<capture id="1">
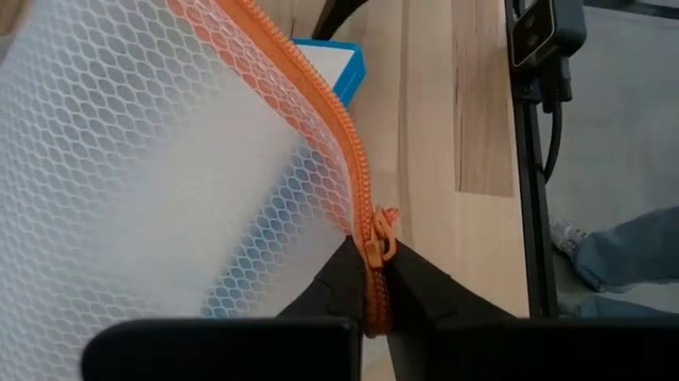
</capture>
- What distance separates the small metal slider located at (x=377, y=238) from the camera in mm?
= 97
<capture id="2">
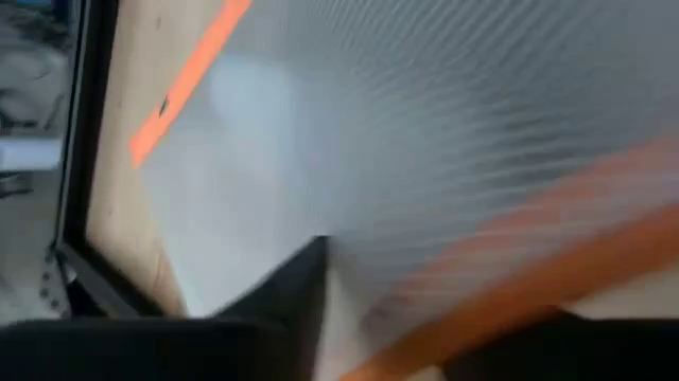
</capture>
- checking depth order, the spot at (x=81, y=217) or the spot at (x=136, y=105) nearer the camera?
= spot at (x=136, y=105)
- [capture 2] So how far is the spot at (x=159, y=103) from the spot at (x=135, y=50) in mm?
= 51
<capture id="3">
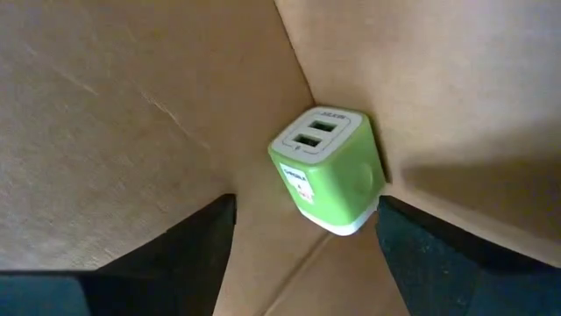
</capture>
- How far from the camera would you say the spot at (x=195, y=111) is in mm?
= 94
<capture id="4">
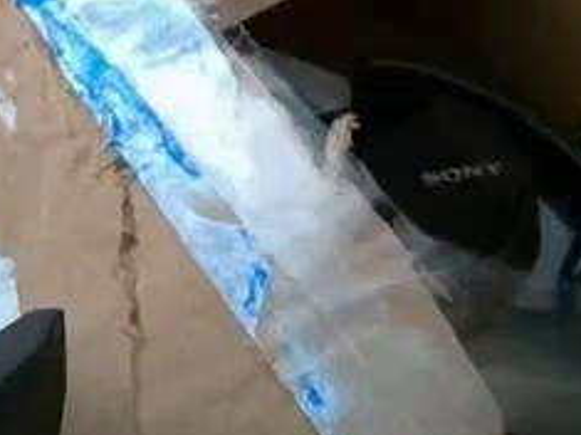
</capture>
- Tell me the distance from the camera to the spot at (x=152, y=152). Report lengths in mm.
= 130
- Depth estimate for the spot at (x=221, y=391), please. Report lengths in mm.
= 111
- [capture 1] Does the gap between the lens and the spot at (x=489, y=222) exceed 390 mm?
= No.
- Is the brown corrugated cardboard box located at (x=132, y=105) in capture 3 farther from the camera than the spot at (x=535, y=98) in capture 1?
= No.
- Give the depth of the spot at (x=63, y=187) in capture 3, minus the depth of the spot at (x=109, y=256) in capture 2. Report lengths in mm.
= -240
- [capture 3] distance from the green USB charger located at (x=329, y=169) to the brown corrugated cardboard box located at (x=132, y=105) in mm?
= 63
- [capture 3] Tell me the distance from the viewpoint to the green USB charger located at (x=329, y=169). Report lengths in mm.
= 94
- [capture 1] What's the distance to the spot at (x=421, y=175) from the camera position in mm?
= 250
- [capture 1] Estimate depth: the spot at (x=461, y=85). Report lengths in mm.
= 279
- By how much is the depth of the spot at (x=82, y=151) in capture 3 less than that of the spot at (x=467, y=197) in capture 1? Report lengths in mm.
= 169
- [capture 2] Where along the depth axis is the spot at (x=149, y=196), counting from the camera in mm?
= 264
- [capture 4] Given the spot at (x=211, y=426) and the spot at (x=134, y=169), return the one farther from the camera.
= spot at (x=134, y=169)
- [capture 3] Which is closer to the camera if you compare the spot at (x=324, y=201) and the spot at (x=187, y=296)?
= spot at (x=187, y=296)
